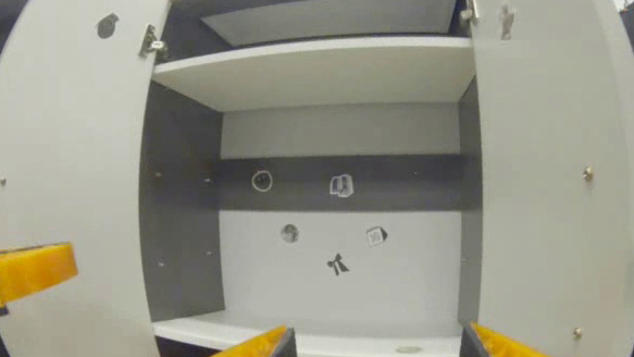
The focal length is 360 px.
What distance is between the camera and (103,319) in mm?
384

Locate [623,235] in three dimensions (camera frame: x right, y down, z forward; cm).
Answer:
(12.8, 2.6, 10.3)

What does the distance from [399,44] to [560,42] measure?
0.244 meters

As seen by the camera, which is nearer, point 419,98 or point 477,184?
point 477,184

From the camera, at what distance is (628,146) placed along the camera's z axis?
10.2cm

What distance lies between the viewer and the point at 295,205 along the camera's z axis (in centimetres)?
69.5

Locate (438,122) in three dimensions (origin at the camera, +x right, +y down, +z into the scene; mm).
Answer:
(224, -121, 614)

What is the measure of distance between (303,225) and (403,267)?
8.56 inches

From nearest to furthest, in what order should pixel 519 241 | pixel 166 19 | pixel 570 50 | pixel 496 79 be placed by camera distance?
pixel 570 50 → pixel 519 241 → pixel 496 79 → pixel 166 19

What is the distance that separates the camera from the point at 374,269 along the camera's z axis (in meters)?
0.647

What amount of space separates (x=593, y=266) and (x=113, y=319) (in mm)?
544

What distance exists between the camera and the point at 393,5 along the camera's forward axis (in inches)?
20.41

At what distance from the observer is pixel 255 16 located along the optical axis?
57.3 centimetres

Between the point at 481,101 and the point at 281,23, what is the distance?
430 millimetres

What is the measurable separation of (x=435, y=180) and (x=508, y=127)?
362mm

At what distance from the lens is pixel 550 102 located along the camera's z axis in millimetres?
178

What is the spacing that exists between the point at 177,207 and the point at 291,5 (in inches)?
17.41

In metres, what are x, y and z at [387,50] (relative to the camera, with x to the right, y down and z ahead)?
(0.081, -0.179, 0.394)

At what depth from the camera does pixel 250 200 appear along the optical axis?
72.0cm

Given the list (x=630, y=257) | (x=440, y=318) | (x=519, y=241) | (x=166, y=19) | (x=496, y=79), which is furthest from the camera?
(x=440, y=318)

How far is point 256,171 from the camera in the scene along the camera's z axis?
0.719 m

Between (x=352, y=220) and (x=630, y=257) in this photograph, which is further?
(x=352, y=220)

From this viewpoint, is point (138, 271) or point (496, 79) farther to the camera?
point (138, 271)
